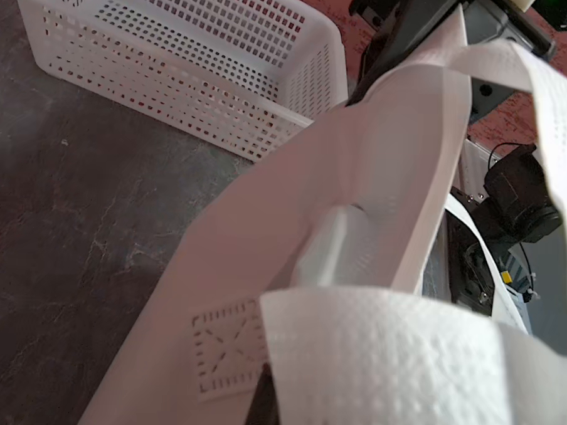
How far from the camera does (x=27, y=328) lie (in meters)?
0.30

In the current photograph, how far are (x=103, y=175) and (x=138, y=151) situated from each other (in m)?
0.05

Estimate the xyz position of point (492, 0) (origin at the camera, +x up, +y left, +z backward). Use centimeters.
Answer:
(9.9, -10.4, -19.5)

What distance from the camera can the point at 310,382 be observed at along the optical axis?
0.07 m

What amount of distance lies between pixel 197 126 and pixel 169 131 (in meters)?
0.03

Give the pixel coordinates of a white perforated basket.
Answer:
[164,34]

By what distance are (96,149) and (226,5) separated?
0.28 m

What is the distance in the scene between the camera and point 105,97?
445 mm

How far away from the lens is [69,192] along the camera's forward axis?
36.9 cm

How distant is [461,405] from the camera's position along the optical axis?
0.07 meters

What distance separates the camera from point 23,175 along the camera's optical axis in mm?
358

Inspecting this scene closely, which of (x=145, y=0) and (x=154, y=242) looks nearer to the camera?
(x=154, y=242)

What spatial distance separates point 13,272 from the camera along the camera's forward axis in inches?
12.44

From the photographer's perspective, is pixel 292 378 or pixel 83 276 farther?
pixel 83 276

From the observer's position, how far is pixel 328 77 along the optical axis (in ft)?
1.66

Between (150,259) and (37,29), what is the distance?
22.4 cm

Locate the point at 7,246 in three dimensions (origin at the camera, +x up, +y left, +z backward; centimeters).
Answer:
(-2.1, 20.3, -32.3)

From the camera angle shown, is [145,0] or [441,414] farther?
[145,0]
